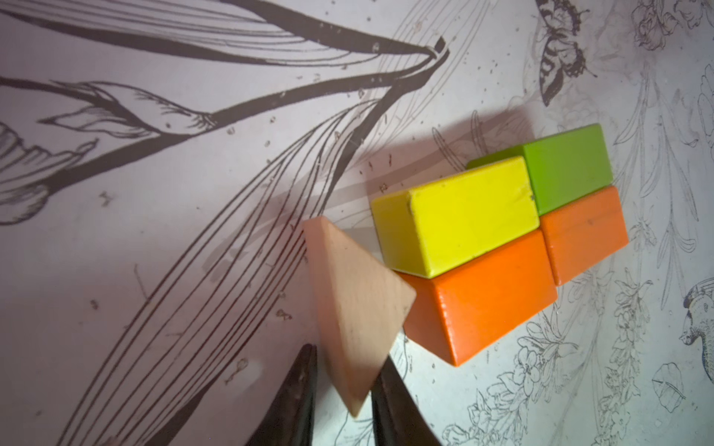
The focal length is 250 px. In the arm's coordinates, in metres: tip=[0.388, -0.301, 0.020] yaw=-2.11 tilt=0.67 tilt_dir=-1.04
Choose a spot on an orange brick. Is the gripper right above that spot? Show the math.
Orange brick: at (482, 297)
Where the gripper would land: (346, 360)
Offset right in the picture ≈ 0.044 m
Offset up in the picture ≈ 0.023 m
Picture right, in the arm's axes = (cos(yaw), sin(yaw)) = (cos(-2.11), sin(-2.11)) = (-0.513, -0.858)
Picture up, in the arm's axes = (-sin(yaw), cos(yaw)) = (0.858, -0.513)
Move = offset right × picture right + offset up × picture up = 0.044 × (-0.513, -0.858) + 0.023 × (0.858, -0.513) = (-0.003, -0.050) m
Goal = tip + move = (0.388, -0.301) + (-0.003, -0.050) = (0.385, -0.351) m
Distance to move = √((-0.003)² + (-0.050)²) = 0.050 m
Lined up (within 0.02 m)? 0.050 ≥ 0.02, so no
